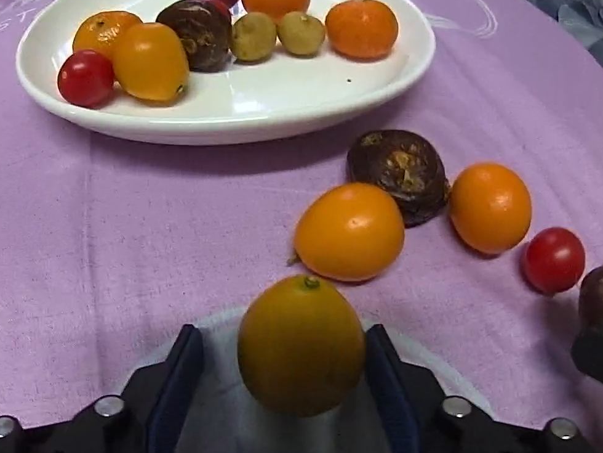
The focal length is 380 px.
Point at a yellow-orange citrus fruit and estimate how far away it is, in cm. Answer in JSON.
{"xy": [300, 344], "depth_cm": 9.2}
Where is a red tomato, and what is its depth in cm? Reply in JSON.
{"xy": [555, 260], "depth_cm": 12.9}
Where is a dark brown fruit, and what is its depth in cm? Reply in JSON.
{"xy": [399, 176], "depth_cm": 14.2}
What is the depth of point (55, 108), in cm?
12.8
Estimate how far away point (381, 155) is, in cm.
14.6
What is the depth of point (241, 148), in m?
0.168
